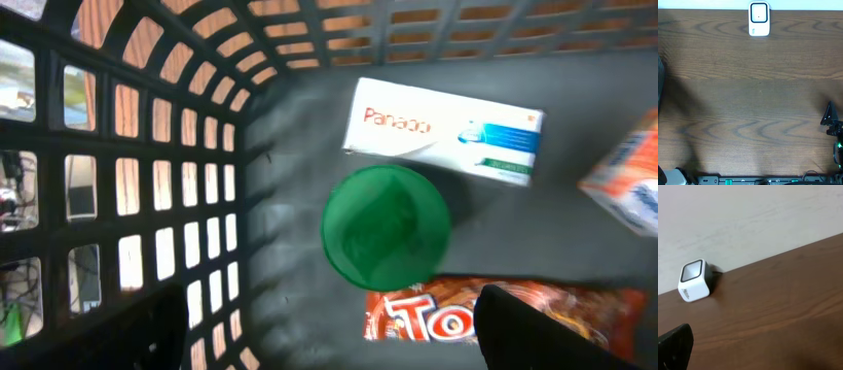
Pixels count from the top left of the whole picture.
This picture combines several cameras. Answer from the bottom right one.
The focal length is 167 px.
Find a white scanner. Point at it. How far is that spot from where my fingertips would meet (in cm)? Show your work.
Where the fingertips would meet: at (773, 338), depth: about 9.5 cm
White scanner: at (693, 281), depth: about 48.1 cm
Forward = object depth - fingertip depth = 48.1 - 9.5 = 38.6 cm
Right of the fingertips: about -23.3 cm
Down from the fingertips: about -2.2 cm
Straight-line distance = sqrt(forward^2 + right^2 + down^2) = sqrt(38.6^2 + (-23.3)^2 + (-2.2)^2) = 45.1 cm
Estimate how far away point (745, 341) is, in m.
0.315
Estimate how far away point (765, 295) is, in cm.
41.7
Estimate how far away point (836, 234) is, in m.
0.568
